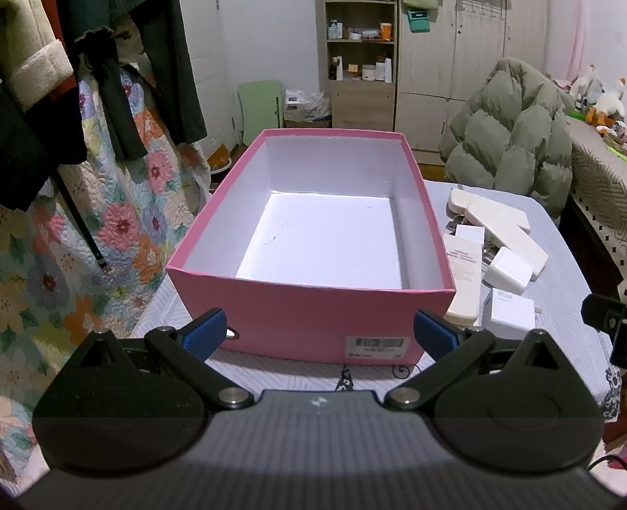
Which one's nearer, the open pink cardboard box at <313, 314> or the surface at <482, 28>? the open pink cardboard box at <313, 314>
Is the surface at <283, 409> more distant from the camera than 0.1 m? no
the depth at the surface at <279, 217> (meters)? approximately 0.405 m
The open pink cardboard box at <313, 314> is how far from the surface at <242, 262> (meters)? approximately 0.173 m
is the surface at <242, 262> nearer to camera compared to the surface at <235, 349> no
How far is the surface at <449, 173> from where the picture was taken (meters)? approximately 1.078 m
